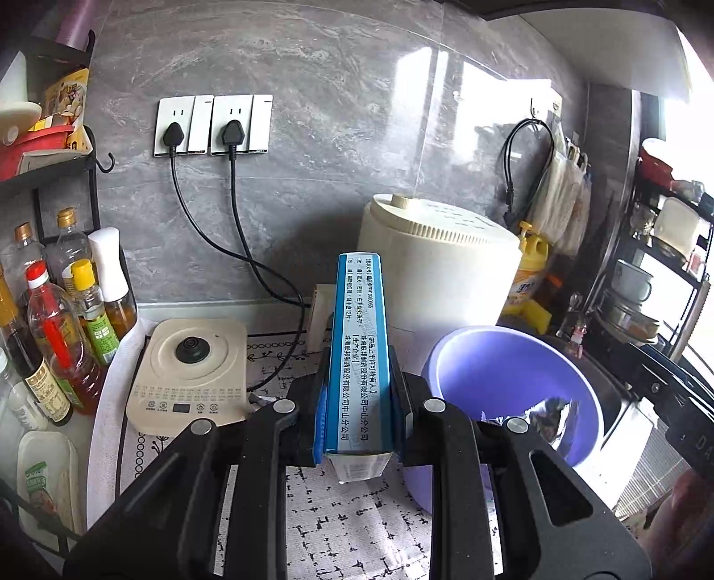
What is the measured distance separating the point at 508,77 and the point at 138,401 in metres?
0.868

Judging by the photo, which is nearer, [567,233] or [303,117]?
[303,117]

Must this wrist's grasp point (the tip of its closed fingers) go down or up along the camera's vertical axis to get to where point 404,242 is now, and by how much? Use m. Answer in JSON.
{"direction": "up", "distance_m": 0.078}

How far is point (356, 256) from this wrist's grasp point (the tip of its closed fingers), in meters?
0.053

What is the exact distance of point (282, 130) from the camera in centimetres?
34.5

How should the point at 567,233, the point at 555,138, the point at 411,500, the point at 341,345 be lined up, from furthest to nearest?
the point at 567,233 → the point at 555,138 → the point at 411,500 → the point at 341,345

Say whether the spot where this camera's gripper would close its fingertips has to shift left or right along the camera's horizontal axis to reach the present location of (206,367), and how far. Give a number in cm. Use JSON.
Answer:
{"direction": "left", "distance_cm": 21.1}

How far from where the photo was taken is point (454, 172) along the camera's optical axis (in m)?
0.472

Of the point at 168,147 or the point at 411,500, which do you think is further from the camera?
the point at 168,147

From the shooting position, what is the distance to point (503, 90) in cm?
40.7

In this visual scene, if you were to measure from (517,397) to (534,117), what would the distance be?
607 millimetres

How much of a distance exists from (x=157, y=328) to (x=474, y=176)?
0.659 metres

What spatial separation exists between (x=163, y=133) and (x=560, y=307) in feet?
3.148

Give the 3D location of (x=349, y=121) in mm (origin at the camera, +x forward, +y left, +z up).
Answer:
(369, 10, 253)

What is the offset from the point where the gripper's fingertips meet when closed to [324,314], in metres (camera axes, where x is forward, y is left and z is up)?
(0.254, 0.044, -0.006)

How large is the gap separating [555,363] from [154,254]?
584 millimetres

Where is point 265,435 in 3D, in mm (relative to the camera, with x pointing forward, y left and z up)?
(64, 25, -41)

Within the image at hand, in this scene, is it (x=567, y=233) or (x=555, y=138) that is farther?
(x=567, y=233)

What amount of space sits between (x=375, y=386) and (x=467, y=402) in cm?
27.8

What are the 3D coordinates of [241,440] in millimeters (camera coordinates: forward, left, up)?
(68, 34, -46)

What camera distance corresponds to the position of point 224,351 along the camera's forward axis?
37.0cm

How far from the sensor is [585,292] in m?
0.572

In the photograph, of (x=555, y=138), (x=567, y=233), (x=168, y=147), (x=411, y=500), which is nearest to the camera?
(x=411, y=500)

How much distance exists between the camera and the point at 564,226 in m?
0.534

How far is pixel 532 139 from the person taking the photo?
0.485 meters

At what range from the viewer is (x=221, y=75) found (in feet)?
0.875

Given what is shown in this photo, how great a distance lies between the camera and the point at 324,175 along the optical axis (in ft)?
1.318
